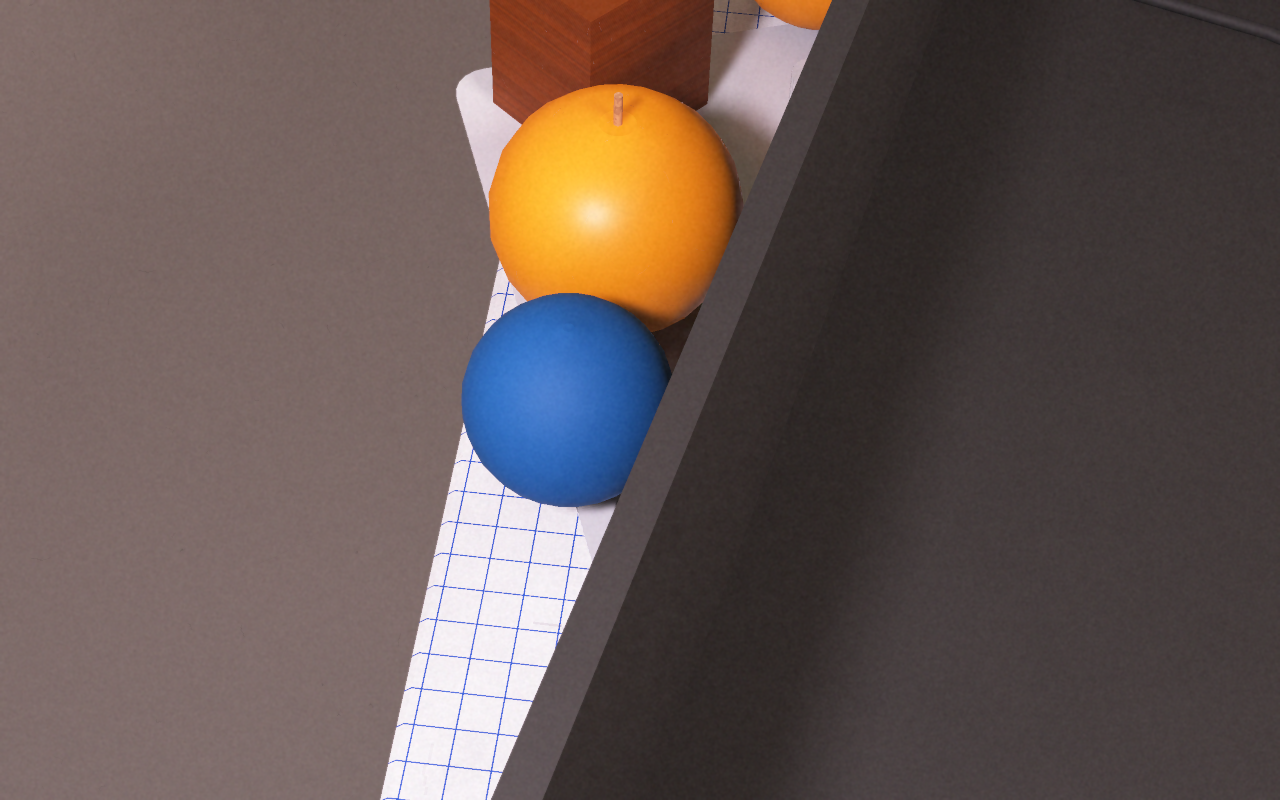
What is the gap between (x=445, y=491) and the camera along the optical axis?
161.6cm

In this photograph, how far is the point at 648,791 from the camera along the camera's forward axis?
52.5 cm

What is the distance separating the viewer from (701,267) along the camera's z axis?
23.23 inches

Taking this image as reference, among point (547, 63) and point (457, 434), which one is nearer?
point (547, 63)

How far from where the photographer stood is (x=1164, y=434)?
60.4 cm

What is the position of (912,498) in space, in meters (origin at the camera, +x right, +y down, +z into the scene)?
(0.075, 0.027, 0.587)

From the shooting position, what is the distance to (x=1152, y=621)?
1.843ft

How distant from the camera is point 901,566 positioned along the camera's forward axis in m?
0.571

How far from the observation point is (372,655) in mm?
1518

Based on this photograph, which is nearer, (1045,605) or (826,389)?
(1045,605)

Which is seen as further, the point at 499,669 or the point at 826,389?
the point at 826,389

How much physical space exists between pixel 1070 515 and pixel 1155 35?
0.211m

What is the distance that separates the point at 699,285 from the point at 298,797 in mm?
933

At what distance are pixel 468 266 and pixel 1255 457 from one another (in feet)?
3.998

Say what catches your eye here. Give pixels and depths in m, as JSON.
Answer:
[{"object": "ball", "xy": [563, 397], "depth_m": 0.543}]

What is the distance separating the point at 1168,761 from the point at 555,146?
22.9cm

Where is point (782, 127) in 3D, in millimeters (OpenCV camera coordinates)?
(34, -65, 510)

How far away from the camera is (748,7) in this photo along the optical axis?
2.383ft
